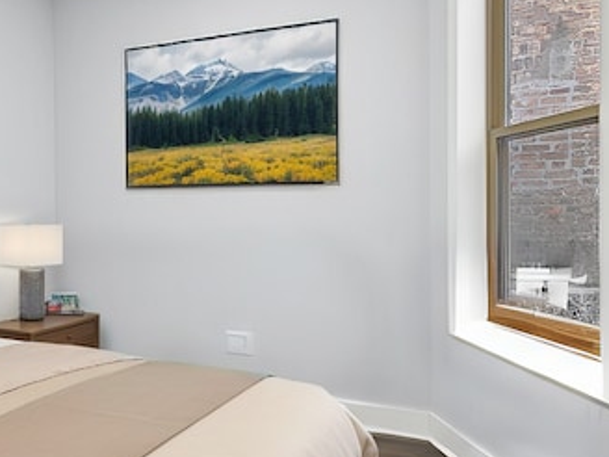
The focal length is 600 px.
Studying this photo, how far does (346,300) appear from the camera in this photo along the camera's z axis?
11.1 ft

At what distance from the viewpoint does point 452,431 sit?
117 inches

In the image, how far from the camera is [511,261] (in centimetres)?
281

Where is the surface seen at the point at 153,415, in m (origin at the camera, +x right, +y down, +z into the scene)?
(-0.48, 0.59, 1.86)

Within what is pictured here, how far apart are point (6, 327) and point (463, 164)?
2585mm

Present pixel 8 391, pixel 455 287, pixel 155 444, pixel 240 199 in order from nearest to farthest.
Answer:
1. pixel 155 444
2. pixel 8 391
3. pixel 455 287
4. pixel 240 199

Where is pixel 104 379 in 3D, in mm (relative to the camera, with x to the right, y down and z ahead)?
(-754, 569, 2225)

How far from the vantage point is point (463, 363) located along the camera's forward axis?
9.39 feet

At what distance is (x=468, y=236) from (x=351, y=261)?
2.30 ft

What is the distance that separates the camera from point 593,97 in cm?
228

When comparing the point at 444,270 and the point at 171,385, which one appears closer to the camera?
the point at 171,385

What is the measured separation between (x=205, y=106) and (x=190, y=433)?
238 cm

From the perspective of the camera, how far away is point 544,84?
2.54m

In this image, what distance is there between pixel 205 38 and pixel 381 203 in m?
1.50

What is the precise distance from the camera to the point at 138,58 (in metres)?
3.82

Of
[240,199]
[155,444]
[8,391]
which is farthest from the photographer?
[240,199]

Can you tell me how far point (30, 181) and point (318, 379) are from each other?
222 cm

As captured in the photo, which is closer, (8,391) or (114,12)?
(8,391)

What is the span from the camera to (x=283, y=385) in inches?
89.8

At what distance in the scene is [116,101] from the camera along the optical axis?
3.89 meters

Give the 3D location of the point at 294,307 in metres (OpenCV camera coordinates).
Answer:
(-0.07, 0.46, 3.49)

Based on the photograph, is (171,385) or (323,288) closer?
(171,385)

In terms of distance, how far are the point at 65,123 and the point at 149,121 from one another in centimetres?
68
